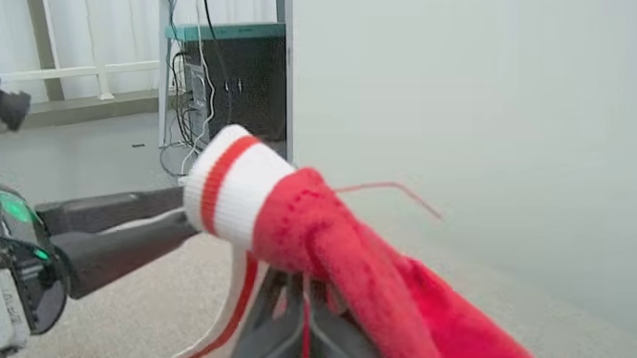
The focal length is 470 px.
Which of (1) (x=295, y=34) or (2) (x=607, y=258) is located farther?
(1) (x=295, y=34)

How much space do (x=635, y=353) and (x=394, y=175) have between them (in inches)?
23.51

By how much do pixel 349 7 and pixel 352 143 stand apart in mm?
264

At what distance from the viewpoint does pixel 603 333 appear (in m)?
0.375

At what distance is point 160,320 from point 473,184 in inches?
22.98

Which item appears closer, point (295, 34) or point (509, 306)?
point (509, 306)

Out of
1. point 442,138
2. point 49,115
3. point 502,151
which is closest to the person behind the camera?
point 502,151

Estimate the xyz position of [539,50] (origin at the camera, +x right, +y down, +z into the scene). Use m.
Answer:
(0.300, -0.175, 0.671)

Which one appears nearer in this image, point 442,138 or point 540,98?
point 540,98

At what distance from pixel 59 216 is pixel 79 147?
2.153 m

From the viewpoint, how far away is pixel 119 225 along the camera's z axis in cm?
25.5

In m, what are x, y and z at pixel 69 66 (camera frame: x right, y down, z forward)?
(-1.343, -0.606, 2.532)

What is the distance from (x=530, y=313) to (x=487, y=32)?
0.469 meters

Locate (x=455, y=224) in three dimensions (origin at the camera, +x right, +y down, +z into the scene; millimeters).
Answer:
(238, 81, 838)

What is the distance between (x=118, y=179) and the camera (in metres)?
1.755

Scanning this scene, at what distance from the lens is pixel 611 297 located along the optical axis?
0.653 meters

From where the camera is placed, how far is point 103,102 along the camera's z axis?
103.80 inches

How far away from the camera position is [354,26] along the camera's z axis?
93.0cm

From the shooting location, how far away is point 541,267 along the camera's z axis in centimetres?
72.7

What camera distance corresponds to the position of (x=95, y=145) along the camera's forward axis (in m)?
2.195

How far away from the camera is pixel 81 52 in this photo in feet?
8.383

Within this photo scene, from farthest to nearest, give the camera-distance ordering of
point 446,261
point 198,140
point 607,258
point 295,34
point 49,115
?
1. point 49,115
2. point 198,140
3. point 295,34
4. point 607,258
5. point 446,261

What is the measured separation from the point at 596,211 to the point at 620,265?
78mm
